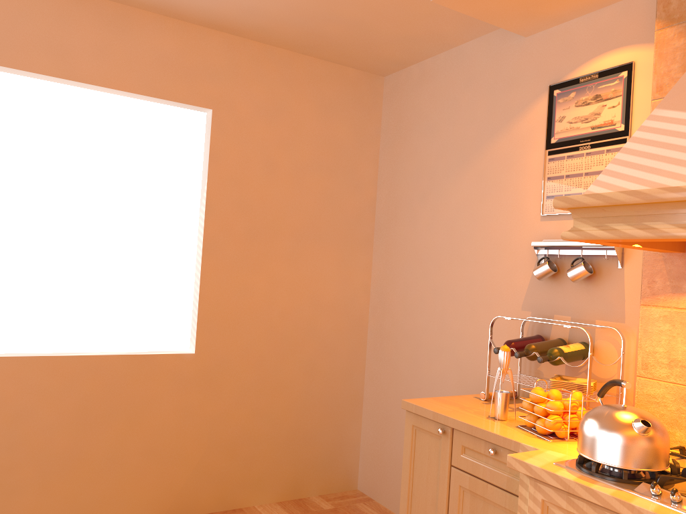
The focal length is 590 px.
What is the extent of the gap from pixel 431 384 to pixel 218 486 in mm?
1338

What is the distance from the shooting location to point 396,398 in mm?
3568

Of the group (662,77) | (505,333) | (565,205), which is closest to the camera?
(565,205)

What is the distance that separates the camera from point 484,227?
9.98 ft

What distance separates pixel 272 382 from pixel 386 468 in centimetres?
87

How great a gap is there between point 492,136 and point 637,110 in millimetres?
789

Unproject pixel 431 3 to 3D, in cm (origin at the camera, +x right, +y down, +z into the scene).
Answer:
(42, -120, 281)

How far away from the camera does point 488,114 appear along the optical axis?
3.07 meters

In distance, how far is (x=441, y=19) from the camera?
2.98 m

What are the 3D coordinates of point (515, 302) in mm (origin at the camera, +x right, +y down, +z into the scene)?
(822, 219, 2832)

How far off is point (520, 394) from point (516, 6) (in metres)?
1.74

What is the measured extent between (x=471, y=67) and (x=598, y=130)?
94 centimetres

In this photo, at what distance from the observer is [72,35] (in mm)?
2931

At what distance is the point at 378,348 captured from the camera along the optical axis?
376 centimetres

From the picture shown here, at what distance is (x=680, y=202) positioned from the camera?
1518 mm

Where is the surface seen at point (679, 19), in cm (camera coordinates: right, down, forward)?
(119, -84, 209)

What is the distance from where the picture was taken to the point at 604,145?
2477mm

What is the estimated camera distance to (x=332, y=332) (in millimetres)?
3735

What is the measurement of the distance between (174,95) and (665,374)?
2651 millimetres

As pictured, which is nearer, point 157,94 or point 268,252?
point 157,94

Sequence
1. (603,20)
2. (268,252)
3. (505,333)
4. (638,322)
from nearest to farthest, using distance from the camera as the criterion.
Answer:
1. (638,322)
2. (603,20)
3. (505,333)
4. (268,252)

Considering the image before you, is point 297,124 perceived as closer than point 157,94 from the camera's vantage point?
No
